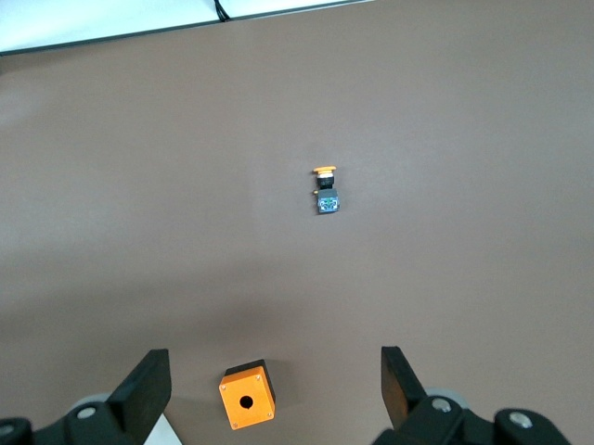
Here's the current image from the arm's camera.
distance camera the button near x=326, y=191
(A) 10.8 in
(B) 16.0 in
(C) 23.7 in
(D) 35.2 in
C
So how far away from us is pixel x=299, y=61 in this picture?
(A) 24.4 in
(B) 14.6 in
A
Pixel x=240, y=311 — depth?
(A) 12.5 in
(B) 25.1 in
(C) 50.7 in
B
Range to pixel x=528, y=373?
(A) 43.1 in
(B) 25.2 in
B
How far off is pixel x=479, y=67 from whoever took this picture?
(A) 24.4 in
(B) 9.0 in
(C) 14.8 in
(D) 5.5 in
A
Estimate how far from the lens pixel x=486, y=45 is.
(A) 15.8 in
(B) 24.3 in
B
